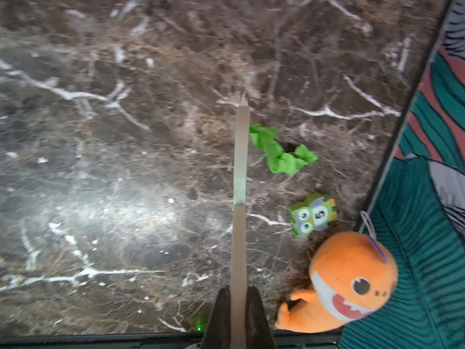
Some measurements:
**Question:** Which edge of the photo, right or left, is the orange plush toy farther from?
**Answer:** left

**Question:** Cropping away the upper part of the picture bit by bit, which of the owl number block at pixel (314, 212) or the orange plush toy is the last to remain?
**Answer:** the orange plush toy

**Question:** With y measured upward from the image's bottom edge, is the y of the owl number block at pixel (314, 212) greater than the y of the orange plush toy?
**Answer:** yes

